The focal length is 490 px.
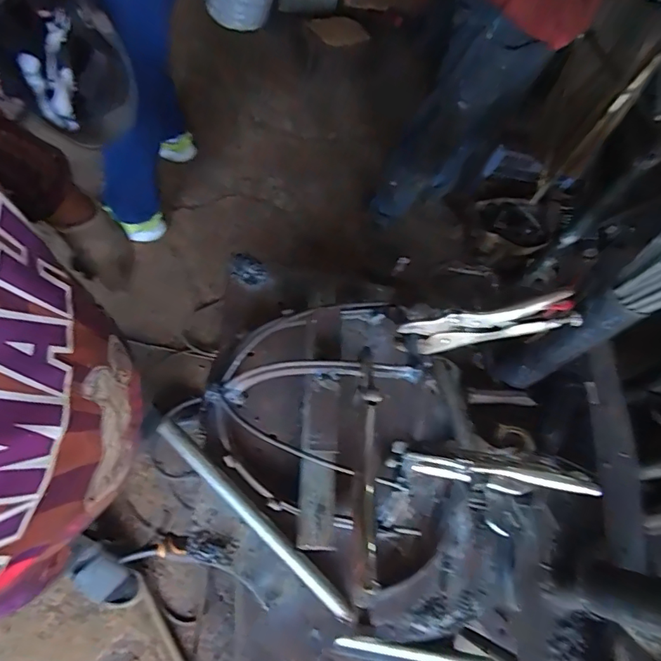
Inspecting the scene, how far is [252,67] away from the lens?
203.8cm

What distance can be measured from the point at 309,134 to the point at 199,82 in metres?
0.46

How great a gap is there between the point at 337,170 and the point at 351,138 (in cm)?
19.1

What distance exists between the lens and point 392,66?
205.1 centimetres

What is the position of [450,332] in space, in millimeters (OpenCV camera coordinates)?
(120, 2, 487)

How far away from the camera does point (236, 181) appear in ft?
5.71

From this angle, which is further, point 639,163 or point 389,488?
point 639,163

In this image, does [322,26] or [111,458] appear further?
[322,26]

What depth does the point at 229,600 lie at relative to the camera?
1140mm

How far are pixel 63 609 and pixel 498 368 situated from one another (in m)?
1.07

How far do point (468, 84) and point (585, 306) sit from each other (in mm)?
895

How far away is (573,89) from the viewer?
1.39m

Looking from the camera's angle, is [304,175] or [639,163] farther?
[304,175]

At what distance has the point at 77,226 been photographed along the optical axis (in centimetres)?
54.7

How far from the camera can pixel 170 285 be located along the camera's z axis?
4.974ft

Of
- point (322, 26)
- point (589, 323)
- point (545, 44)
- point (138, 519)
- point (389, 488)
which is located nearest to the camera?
point (389, 488)

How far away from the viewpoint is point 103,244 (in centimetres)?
59.6

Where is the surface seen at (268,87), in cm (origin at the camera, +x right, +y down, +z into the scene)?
(-25.5, -100.1, 201.1)

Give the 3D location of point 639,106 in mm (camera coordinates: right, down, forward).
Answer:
(736, -533, 1161)

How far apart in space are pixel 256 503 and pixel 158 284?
1.18 metres

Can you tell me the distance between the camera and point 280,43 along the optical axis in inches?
82.06

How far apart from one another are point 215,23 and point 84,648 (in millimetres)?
2252

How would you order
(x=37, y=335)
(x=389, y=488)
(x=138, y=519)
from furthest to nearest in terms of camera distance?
(x=138, y=519)
(x=389, y=488)
(x=37, y=335)
